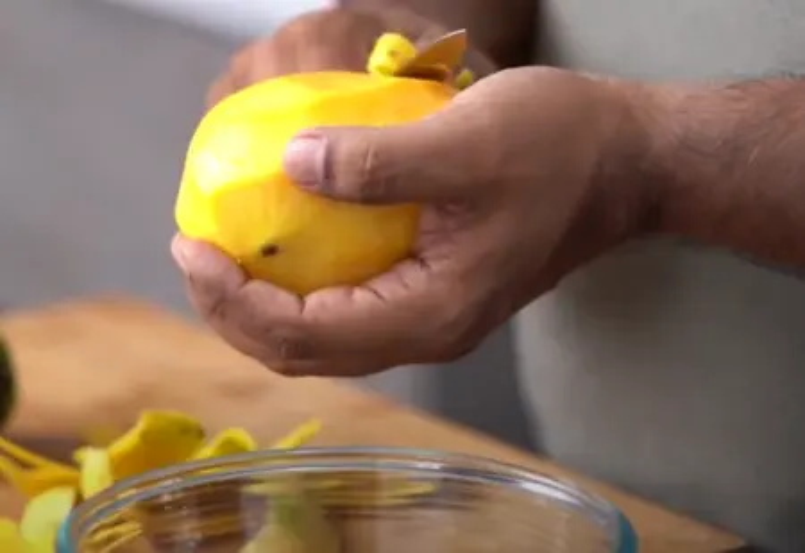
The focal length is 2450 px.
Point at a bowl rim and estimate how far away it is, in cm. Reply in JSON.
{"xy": [346, 462], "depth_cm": 87.7}
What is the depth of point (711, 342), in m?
1.054
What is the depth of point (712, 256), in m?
1.049
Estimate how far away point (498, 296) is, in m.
0.900
